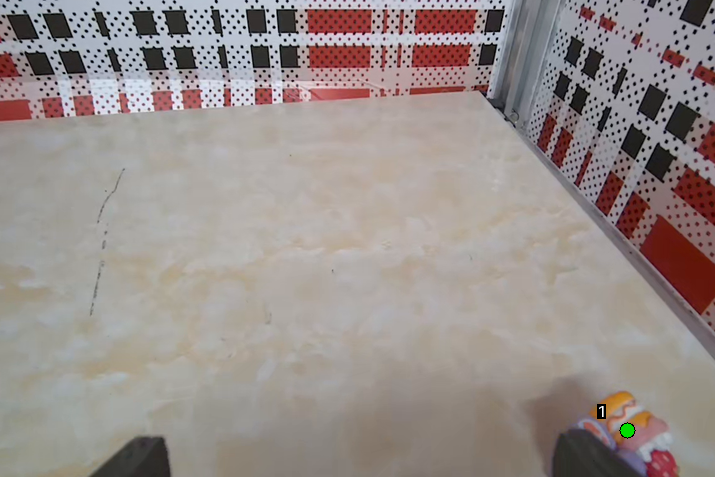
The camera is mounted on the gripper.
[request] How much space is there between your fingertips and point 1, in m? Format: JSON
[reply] {"result_m": 0.130}
